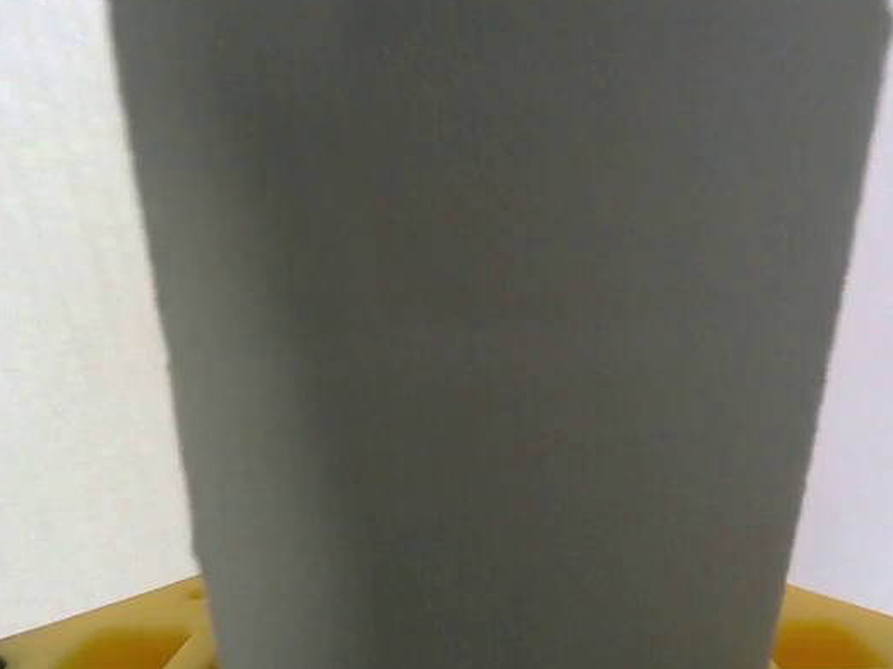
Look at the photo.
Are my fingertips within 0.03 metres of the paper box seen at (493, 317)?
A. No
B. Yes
A.
